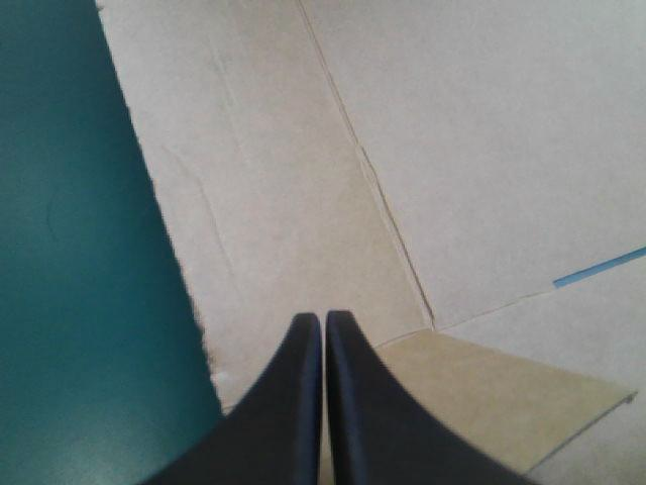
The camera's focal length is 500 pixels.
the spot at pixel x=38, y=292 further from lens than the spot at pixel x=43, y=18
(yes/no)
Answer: No.
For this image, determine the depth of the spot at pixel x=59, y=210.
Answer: 8.6 inches.
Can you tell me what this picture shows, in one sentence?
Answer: A dark two-fingered gripper points at a creased piece of brown cardboard with a folded flap and a short blue strip, lying on a dark teal surface.
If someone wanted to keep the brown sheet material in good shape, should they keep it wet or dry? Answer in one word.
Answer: Dry
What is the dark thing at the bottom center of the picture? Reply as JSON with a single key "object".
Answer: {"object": "gripper fingers"}
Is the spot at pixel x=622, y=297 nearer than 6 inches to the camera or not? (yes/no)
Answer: No.
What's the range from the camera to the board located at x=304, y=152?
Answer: 8.5 inches.
